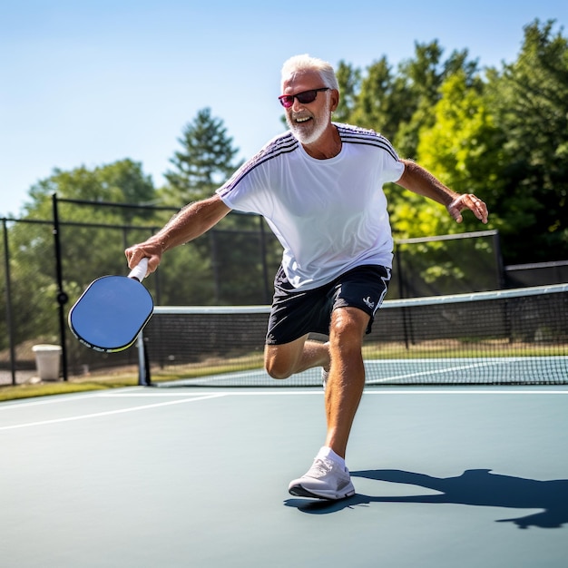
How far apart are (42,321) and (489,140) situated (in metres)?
14.2

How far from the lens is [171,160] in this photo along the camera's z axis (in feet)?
237

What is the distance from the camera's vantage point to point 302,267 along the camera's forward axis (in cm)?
459

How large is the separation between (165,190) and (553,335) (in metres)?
65.8

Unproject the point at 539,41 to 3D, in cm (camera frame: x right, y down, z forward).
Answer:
(945, -898, 3244)

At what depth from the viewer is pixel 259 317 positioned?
54.9 ft

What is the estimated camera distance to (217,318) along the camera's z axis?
18766 millimetres

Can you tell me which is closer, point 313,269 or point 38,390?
point 313,269

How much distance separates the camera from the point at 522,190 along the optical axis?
28.8 meters

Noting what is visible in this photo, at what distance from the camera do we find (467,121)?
2666cm

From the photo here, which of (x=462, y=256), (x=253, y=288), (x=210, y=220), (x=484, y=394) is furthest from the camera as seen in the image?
(x=253, y=288)

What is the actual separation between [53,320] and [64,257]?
5.46 meters

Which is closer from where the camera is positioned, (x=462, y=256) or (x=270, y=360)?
(x=270, y=360)

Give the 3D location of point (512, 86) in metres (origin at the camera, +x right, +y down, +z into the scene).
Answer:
(7.90, -6.83, 30.34)

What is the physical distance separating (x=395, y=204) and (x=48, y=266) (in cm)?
1522

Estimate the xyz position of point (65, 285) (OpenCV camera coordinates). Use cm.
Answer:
(-606, 4, 2434)

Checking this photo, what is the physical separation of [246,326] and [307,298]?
45.4 feet

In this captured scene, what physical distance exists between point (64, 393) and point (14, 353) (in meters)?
3.12

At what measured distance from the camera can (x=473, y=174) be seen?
87.1ft

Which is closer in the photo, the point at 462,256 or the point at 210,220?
the point at 210,220

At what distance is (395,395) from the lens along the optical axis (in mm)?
8336

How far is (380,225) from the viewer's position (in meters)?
4.60

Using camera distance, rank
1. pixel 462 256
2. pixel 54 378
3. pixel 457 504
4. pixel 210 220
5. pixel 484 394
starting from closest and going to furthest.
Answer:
pixel 457 504 → pixel 210 220 → pixel 484 394 → pixel 54 378 → pixel 462 256
